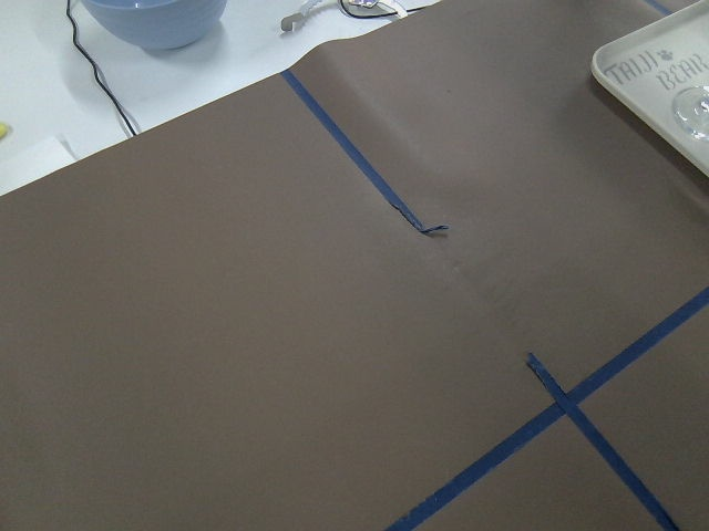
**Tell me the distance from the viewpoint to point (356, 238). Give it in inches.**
16.7 in

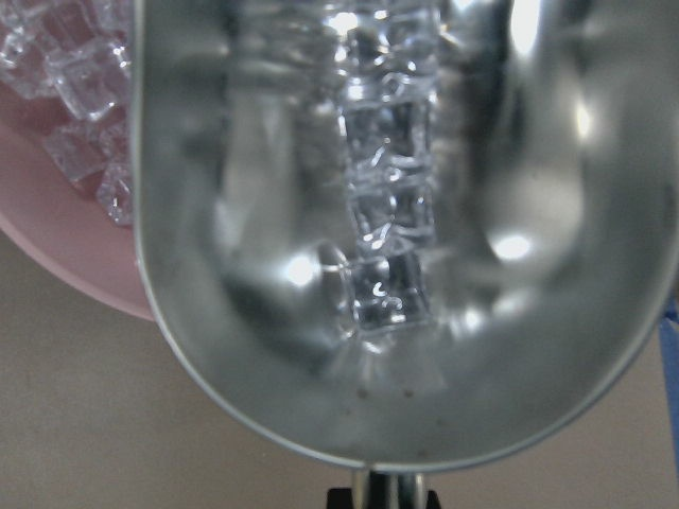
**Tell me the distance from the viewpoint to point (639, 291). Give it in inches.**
4.6 in

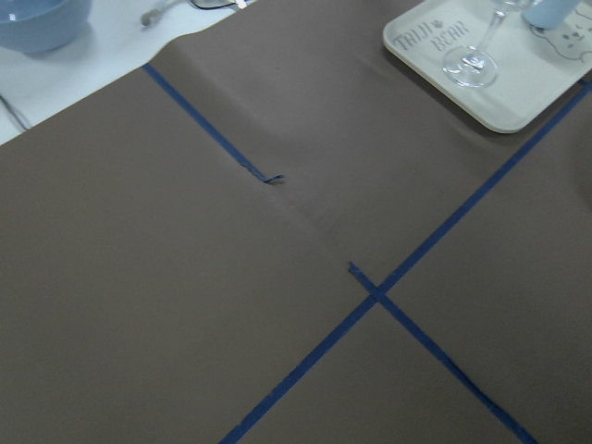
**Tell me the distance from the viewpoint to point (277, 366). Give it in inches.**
15.1 in

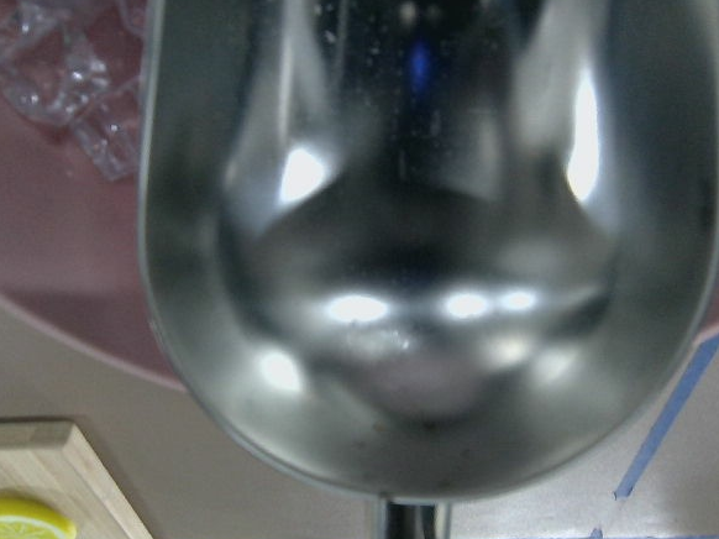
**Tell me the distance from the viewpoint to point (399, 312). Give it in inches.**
4.2 in

